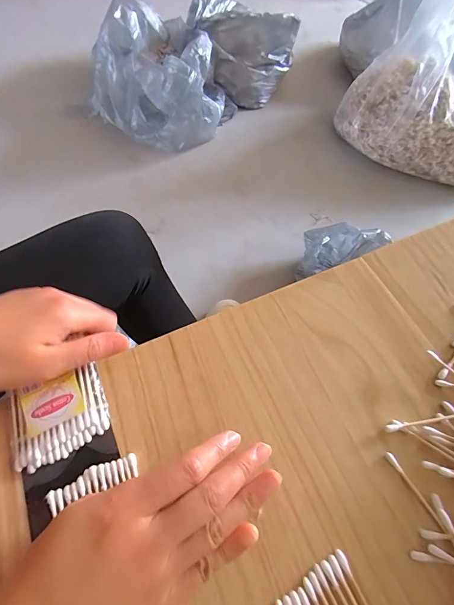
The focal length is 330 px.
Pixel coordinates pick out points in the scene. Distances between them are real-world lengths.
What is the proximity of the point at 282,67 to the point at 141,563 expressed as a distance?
4.600 ft

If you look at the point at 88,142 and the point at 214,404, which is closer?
the point at 214,404

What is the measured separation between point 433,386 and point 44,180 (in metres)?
1.250

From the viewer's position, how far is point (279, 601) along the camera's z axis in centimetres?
20.9

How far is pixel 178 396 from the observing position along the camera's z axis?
25.7cm

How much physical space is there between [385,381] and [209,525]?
167 mm

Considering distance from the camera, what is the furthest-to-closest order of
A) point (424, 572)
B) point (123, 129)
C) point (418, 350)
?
1. point (123, 129)
2. point (418, 350)
3. point (424, 572)

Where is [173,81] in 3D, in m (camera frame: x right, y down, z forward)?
(-0.163, -0.675, 0.959)

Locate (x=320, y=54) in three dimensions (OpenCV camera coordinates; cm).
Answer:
(39.7, -106.5, 136.0)

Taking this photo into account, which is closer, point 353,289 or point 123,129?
point 353,289

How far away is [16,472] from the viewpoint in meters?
0.228

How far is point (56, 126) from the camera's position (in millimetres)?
1182

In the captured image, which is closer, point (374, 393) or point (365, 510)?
point (365, 510)

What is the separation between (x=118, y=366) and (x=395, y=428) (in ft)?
0.692

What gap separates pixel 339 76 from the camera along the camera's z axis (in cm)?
128.8

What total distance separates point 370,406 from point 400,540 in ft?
0.264

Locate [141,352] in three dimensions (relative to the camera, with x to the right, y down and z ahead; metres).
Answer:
(-0.070, 0.039, 0.271)

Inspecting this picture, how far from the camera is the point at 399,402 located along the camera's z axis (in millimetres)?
266

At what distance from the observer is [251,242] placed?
0.942m

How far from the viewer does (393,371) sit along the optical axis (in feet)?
0.904

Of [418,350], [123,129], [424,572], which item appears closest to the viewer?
[424,572]

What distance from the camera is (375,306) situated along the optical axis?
298mm

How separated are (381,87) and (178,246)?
2.593 feet
